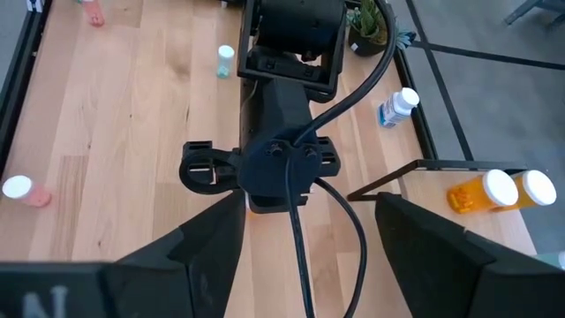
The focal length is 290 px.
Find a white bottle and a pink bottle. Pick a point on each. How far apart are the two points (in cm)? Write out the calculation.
White bottle: pixel (395, 109), depth ~ 56.5 cm
Pink bottle: pixel (22, 190), depth ~ 32.7 cm
Difference in the image plane ~ 54.2 cm
Depth difference = 56.5 - 32.7 = 23.8 cm
Total distance = sqrt(difference in the image plane**2 + depth difference**2) = sqrt(54.2**2 + 23.8**2) = 59.2 cm
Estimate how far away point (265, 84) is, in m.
0.216
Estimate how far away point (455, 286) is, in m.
0.064
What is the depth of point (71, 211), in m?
0.387
